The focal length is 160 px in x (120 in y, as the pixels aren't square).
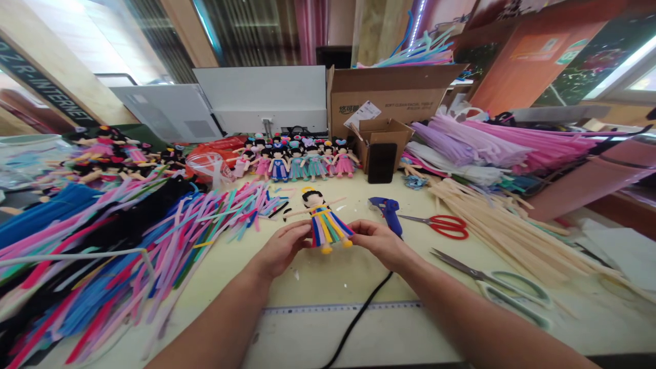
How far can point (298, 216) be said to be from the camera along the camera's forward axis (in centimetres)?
41.5

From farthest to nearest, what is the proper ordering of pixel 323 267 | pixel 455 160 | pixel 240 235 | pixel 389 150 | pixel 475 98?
pixel 475 98 > pixel 389 150 > pixel 455 160 > pixel 240 235 > pixel 323 267

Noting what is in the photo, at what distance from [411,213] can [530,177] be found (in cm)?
30.6

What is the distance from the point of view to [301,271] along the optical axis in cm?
29.7

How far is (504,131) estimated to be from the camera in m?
0.427

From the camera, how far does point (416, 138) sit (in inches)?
22.15

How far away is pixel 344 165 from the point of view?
21.61 inches

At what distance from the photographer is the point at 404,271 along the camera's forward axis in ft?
0.757

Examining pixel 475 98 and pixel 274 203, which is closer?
pixel 274 203

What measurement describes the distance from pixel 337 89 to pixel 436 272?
66.8 centimetres

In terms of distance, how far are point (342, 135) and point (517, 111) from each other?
0.618m

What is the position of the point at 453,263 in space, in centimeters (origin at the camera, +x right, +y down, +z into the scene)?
(24.3, 20.0, 31.0)

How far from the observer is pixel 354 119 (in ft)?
1.998

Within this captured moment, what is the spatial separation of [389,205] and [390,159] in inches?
9.53

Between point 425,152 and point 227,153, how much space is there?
2.386 ft

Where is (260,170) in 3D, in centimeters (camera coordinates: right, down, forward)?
(-22.9, -6.9, 55.3)

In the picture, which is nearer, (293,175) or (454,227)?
(454,227)

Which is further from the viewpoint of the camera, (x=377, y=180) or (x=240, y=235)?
(x=377, y=180)

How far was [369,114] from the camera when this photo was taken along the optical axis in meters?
0.595

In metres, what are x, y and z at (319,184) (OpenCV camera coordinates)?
(-0.025, -0.004, 0.539)

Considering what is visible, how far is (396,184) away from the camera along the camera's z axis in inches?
20.94

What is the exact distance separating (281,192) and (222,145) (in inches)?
20.92

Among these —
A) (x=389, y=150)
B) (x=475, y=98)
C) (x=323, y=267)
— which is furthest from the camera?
(x=475, y=98)
